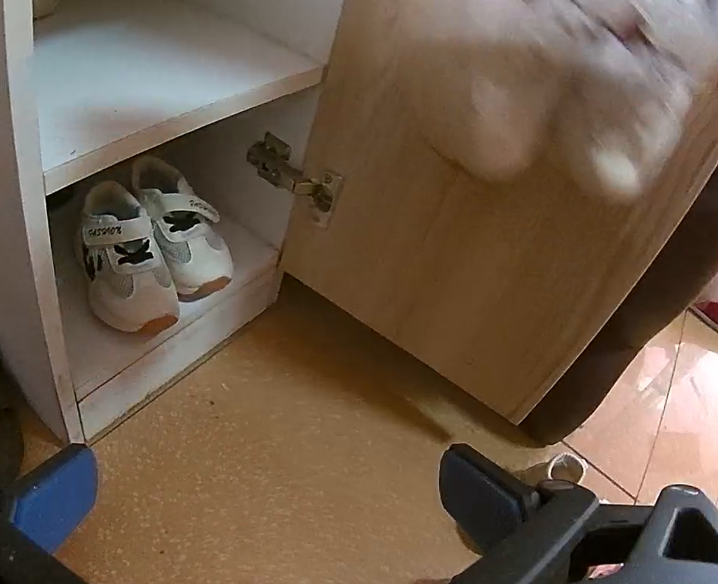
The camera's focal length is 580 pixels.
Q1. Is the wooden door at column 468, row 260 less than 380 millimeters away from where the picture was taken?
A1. No

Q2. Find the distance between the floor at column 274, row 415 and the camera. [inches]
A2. Roughly 22 inches.

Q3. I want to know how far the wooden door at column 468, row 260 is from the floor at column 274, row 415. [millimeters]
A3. It's about 246 millimeters.

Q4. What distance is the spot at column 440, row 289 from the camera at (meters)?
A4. Its depth is about 0.51 meters.

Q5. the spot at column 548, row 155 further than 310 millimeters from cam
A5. Yes

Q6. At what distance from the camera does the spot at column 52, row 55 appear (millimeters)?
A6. Close to 371 millimeters.

